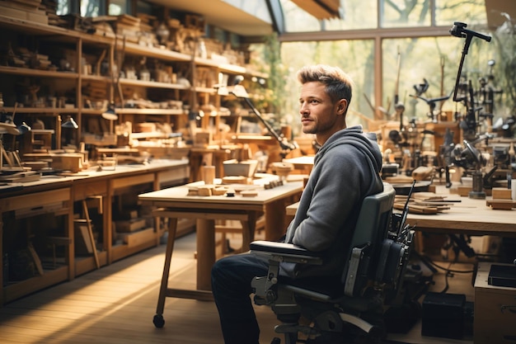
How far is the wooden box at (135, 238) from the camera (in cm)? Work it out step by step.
Edge pixels: (121, 241), (155, 234)
Actual size ≈ 33.8 cm
Apparent size = √((155 − 121)² + (241 − 234)²) = 35 px
Focal length ≈ 700 px
Depth = focal length × actual size / apparent size = 700 × 33.8 / 35 = 676.0 cm
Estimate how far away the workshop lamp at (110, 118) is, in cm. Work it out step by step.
Edge pixels: (109, 103), (112, 132)
Actual size ≈ 27.7 cm
Apparent size = √((112 − 109)² + (132 − 103)²) = 29 px
Depth = focal length × actual size / apparent size = 700 × 27.7 / 29 = 668.6 cm
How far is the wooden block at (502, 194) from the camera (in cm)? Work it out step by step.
Edge pixels: (491, 193), (511, 193)
Actual size ≈ 11.8 cm
Apparent size = 511 − 491 = 20 px
Depth = focal length × actual size / apparent size = 700 × 11.8 / 20 = 413.0 cm
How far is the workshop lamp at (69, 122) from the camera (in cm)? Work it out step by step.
Edge pixels: (61, 125), (78, 125)
Actual size ≈ 14.0 cm
Apparent size = 78 − 61 = 17 px
Depth = focal length × actual size / apparent size = 700 × 14.0 / 17 = 576.5 cm
